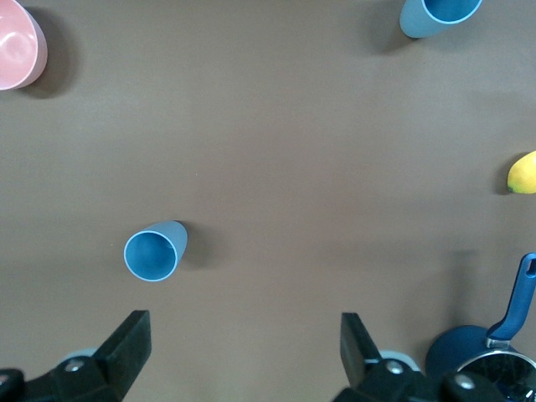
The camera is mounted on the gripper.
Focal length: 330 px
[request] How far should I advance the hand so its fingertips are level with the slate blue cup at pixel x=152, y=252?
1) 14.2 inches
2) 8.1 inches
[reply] 1) 14.2 inches
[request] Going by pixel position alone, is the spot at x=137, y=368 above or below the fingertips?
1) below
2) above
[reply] 1) below
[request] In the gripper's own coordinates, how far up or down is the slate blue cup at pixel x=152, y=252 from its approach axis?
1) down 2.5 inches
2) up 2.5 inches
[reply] 1) down 2.5 inches
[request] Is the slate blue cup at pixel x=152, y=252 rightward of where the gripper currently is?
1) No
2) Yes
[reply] 1) No
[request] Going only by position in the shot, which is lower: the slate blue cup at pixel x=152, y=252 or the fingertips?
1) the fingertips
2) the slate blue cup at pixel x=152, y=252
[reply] 1) the fingertips
